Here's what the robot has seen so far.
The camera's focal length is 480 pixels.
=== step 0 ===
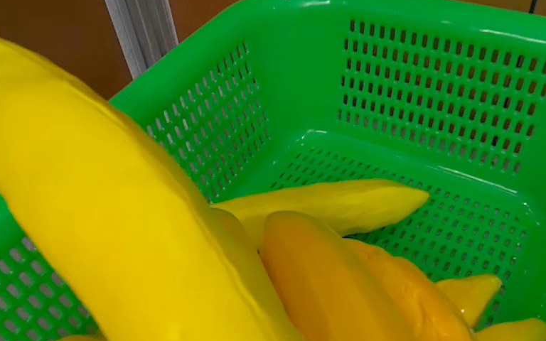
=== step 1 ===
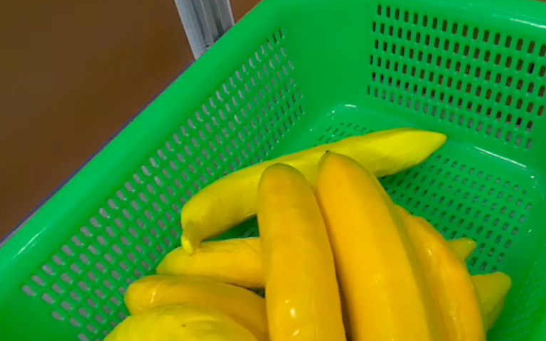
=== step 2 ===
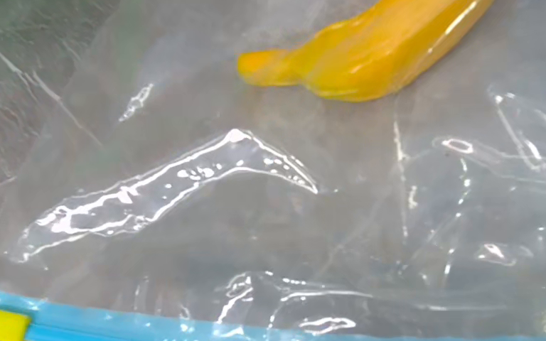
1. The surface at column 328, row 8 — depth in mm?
228 millimeters.
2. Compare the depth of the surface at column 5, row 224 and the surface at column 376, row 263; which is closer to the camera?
The surface at column 376, row 263.
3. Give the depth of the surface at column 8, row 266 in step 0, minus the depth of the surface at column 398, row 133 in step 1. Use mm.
-132 millimeters.
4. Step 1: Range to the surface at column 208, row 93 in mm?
348 millimeters.
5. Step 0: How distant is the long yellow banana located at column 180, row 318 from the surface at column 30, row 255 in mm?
186 millimeters.
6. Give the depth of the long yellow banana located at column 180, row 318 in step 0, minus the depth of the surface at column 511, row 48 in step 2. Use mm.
-108 millimeters.
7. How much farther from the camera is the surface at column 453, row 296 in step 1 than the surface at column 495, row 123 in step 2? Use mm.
37 millimeters.
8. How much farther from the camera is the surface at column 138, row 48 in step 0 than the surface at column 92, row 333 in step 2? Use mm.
322 millimeters.
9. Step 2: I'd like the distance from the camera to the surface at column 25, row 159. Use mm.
265 millimeters.
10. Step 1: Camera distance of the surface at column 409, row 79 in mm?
388 millimeters.
